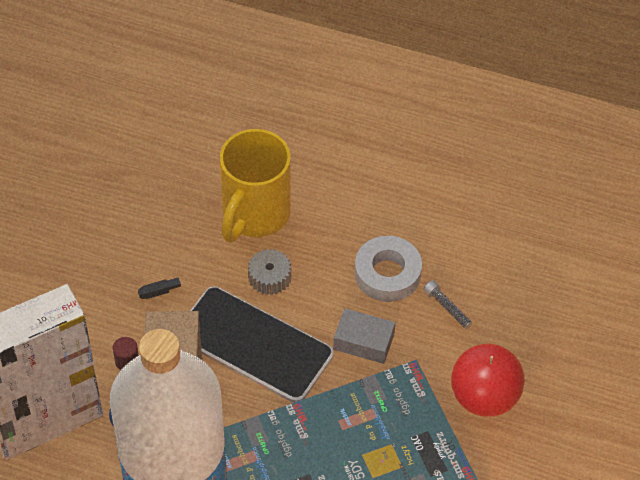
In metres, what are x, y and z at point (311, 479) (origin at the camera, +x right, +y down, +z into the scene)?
(-0.008, 0.216, 1.634)

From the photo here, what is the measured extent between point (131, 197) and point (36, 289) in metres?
0.140

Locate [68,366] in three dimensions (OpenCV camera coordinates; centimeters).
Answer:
(-22.0, 11.1, 158.7)

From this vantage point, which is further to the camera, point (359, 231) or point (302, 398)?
point (359, 231)

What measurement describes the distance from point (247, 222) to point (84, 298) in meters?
0.175

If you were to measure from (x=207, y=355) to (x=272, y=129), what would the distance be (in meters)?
0.281

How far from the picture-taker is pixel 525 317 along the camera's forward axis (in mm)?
1751

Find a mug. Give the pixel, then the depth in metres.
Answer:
[254, 200], 1.749 metres

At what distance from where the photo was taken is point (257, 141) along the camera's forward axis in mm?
1778

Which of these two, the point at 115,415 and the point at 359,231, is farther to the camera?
the point at 359,231

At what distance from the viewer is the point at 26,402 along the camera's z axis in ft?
5.240

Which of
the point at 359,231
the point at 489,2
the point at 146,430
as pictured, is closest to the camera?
the point at 146,430

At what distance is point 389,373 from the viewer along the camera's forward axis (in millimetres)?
1697

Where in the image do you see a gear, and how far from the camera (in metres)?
(269, 272), 1.754 metres

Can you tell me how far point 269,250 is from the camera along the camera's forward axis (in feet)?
5.801

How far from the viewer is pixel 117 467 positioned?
1.655 meters

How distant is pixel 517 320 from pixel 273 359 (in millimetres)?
240

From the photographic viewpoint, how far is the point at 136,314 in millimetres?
1748

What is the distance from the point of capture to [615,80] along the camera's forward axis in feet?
9.810
